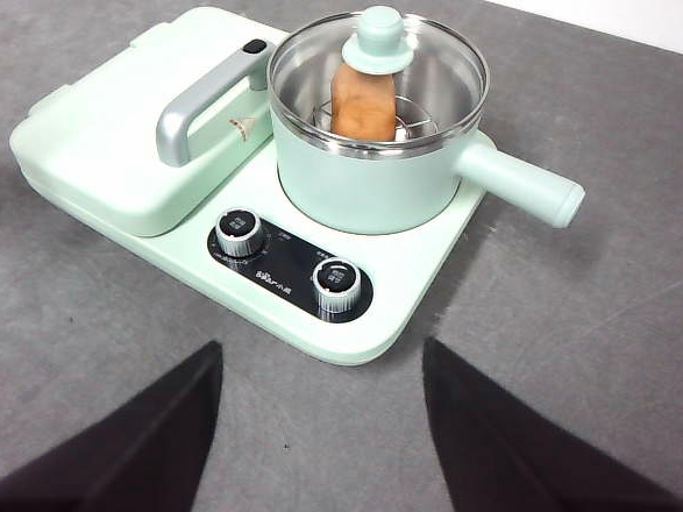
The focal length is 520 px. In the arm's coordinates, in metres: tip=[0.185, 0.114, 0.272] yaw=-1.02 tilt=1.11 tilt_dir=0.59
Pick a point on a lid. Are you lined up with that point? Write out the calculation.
Lid: pixel (381, 64)
Spot straight below the gripper: below the image
Offset right in the image ≈ 0.035 m
Offset up in the image ≈ 0.259 m
Image right, in the arm's axes = (cos(yaw), sin(yaw)) = (cos(-1.02), sin(-1.02)) = (0.523, -0.852)
Image up, in the arm's axes = (-sin(yaw), cos(yaw)) = (0.852, 0.523)
Move = offset right × image right + offset up × image up = 0.035 × (0.523, -0.852) + 0.259 × (0.852, 0.523) = (0.239, 0.106) m
New position = tip + move = (0.185, 0.114) + (0.239, 0.106) = (0.424, 0.220) m
Length of the move = √(0.239² + 0.106²) = 0.261 m
Lined up (within 0.02 m)? 0.261 ≥ 0.02, so no
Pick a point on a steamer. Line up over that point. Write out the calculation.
Steamer: pixel (371, 180)
Spot straight below the gripper: below the image
Offset right in the image ≈ 0.026 m
Offset up in the image ≈ 0.201 m
Image right, in the arm's axes = (cos(yaw), sin(yaw)) = (cos(-1.02), sin(-1.02)) = (0.523, -0.852)
Image up, in the arm's axes = (-sin(yaw), cos(yaw)) = (0.852, 0.523)
Move = offset right × image right + offset up × image up = 0.026 × (0.523, -0.852) + 0.201 × (0.852, 0.523) = (0.185, 0.083) m
New position = tip + move = (0.185, 0.114) + (0.185, 0.083) = (0.370, 0.197) m
Length of the move = √(0.185² + 0.083²) = 0.203 m
Lined up to begin with (within 0.02 m)? 0.203 ≥ 0.02, so no
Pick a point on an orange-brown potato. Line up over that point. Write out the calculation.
Orange-brown potato: pixel (362, 106)
Spot straight below the gripper: below the image
Offset right in the image ≈ 0.022 m
Offset up in the image ≈ 0.254 m
Image right, in the arm's axes = (cos(yaw), sin(yaw)) = (cos(-1.02), sin(-1.02)) = (0.523, -0.852)
Image up, in the arm's axes = (-sin(yaw), cos(yaw)) = (0.852, 0.523)
Move = offset right × image right + offset up × image up = 0.022 × (0.523, -0.852) + 0.254 × (0.852, 0.523) = (0.228, 0.114) m
New position = tip + move = (0.185, 0.114) + (0.228, 0.114) = (0.413, 0.228) m
Length of the move = √(0.228² + 0.114²) = 0.255 m
Lined up to begin with (within 0.02 m)? 0.255 ≥ 0.02, so no
